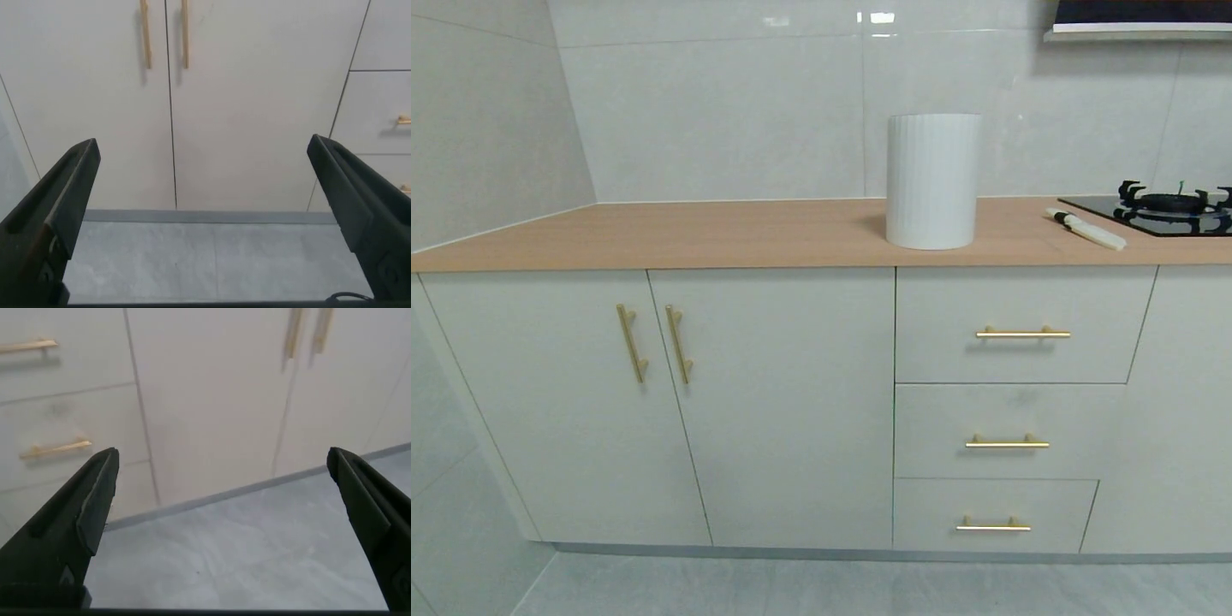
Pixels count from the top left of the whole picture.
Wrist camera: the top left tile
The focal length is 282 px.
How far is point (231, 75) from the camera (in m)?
0.64
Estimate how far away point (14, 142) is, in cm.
77.3
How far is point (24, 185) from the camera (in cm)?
83.6
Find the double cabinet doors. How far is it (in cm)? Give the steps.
Pixel: (164, 78)
Endpoints: (13, 105), (337, 105)
Size in the image = 337 - 13 = 324 px
Real size ≈ 80.7 cm
Distance = focal length × real size / size in the image = 282 × 80.7 / 324 = 70.2 cm
